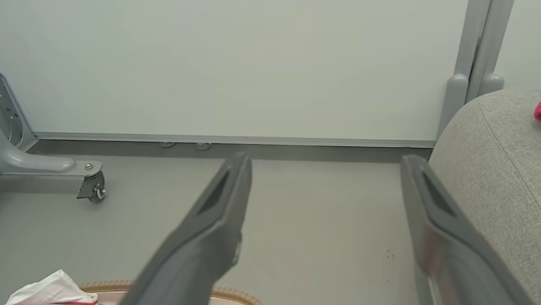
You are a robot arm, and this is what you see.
Prompt: Which would the camera see as farther away: the surface at <516, 14> or the surface at <158, 81>?
A: the surface at <516, 14>
B: the surface at <158, 81>
Response: B

Prompt: Is it the surface at <273, 23> or the surface at <376, 182> that's closer to the camera?
A: the surface at <273, 23>
B: the surface at <376, 182>
Response: A

Prompt: does the surface at <216, 109> exceed 190cm in distance from the camera
A: Yes
B: No
Response: B

